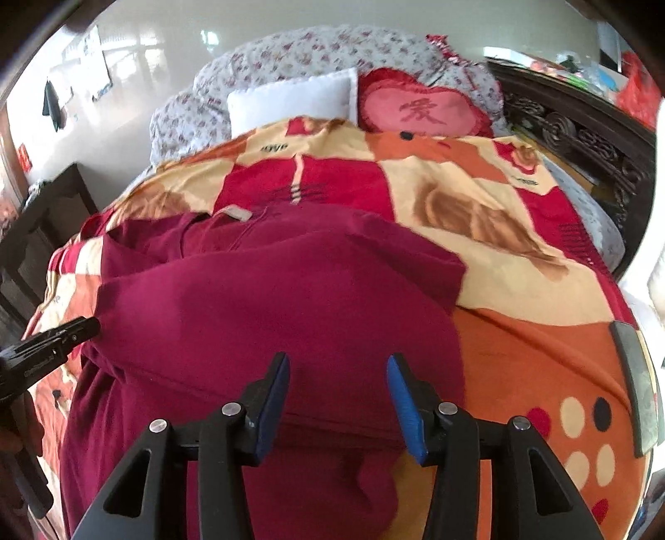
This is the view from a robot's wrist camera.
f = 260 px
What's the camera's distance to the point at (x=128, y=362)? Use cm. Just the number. 16.0
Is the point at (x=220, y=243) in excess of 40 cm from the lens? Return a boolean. false
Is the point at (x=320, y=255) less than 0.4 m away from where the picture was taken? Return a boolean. true
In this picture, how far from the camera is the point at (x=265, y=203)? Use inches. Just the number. 13.6
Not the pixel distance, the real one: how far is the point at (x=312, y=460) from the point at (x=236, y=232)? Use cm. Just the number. 19.4
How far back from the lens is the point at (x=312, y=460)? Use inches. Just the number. 5.2
